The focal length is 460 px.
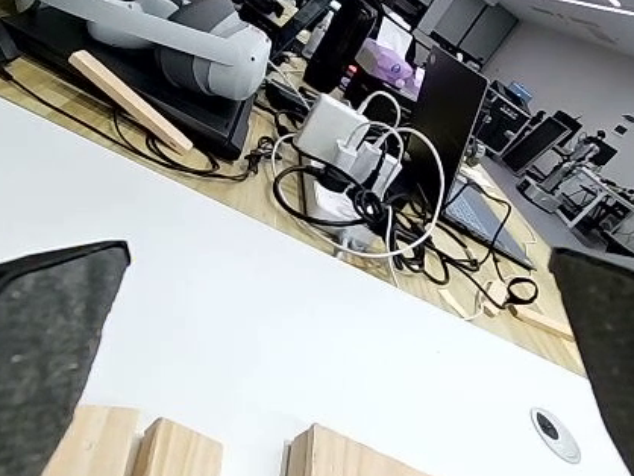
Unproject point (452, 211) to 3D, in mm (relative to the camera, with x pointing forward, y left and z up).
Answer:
(857, -257, 51)

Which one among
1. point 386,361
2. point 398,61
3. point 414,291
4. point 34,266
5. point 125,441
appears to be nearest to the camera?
point 34,266

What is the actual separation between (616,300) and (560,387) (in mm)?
558

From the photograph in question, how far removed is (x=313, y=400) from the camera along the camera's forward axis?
0.317m

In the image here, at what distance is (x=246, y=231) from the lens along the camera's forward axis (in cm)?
44.4

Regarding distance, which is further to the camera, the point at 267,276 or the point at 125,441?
the point at 267,276

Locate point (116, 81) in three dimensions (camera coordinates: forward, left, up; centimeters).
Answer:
(48.6, 20.5, 16.1)

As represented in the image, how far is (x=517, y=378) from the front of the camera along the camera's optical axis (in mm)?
500

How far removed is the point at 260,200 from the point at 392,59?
76.0 cm

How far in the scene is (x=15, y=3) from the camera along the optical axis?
0.527 meters

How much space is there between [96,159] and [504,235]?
79.1 centimetres

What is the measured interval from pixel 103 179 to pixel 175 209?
60 mm

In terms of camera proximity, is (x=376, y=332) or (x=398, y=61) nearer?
(x=376, y=332)

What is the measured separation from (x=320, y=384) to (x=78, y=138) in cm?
29.7

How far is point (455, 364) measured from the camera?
1.497ft

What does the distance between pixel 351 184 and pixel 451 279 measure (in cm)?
20.7

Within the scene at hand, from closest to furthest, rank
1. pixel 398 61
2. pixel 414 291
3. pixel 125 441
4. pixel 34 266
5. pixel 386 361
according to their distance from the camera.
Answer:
1. pixel 34 266
2. pixel 125 441
3. pixel 386 361
4. pixel 414 291
5. pixel 398 61

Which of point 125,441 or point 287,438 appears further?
point 287,438

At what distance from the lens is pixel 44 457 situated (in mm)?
68

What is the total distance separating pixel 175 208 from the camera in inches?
16.21

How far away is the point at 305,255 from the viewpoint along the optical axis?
46.5 cm

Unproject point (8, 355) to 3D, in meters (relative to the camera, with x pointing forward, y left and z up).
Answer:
(0.059, 0.038, -0.015)

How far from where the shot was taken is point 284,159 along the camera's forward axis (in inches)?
24.67
